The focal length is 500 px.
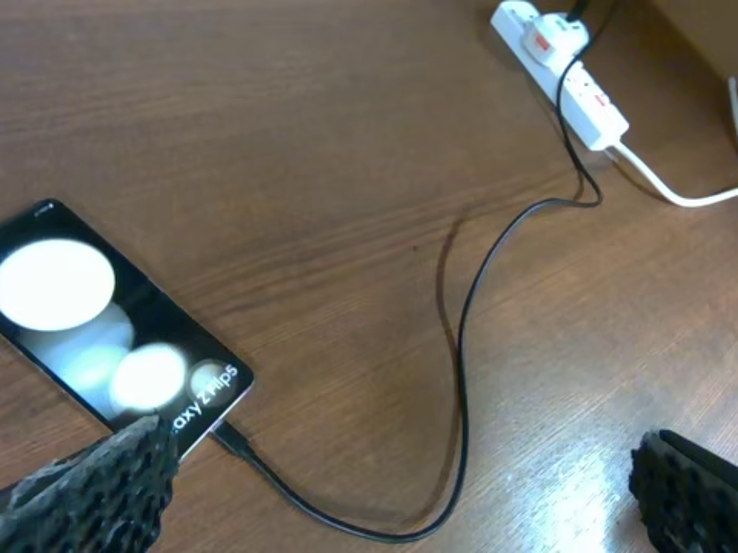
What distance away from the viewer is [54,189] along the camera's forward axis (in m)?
0.323

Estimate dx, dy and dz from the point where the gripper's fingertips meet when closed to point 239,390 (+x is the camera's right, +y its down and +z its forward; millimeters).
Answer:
(-81, 32, 199)

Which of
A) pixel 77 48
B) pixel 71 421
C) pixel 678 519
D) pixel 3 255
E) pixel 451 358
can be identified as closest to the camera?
pixel 678 519

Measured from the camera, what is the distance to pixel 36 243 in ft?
0.976

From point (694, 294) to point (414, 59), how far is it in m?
0.370

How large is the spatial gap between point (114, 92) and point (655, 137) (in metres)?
0.582

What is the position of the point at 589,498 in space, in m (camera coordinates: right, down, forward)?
(0.155, 0.156, 0.336)

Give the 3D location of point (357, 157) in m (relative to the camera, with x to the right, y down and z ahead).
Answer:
(-0.008, -0.098, 0.414)

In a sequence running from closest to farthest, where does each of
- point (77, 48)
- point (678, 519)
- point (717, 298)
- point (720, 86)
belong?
point (678, 519) < point (77, 48) < point (717, 298) < point (720, 86)

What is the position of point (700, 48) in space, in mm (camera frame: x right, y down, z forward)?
(524, -362, 738)

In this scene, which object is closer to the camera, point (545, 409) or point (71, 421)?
point (71, 421)

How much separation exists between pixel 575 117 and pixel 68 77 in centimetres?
46.6

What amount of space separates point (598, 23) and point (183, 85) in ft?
1.927

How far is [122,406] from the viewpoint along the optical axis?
0.273 meters

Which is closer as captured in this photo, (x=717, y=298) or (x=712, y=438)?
(x=712, y=438)

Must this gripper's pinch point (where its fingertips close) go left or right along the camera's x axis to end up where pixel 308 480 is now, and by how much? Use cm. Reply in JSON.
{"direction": "left", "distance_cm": 4.2}

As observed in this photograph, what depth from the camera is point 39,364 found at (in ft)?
0.889

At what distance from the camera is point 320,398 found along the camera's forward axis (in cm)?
31.2

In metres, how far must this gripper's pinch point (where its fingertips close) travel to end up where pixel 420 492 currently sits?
0.233

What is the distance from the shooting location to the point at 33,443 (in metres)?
0.259

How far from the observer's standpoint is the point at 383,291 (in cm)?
36.2

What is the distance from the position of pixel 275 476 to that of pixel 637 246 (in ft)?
1.326

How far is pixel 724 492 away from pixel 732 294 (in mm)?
548

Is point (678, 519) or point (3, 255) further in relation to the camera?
point (3, 255)

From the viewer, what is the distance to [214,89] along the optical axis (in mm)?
399

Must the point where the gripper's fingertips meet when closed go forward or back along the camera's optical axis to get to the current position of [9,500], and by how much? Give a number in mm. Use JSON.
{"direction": "back", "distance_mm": 26}

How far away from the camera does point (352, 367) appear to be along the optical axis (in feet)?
1.077
